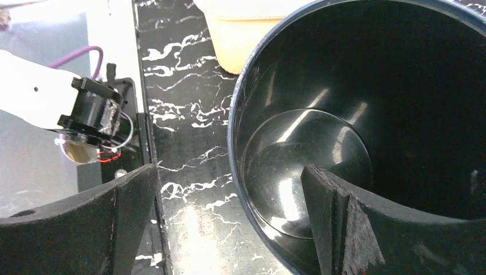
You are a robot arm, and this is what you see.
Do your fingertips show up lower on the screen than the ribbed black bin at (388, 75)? yes
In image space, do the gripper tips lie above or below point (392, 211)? above
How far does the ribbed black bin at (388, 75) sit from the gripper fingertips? 225 mm
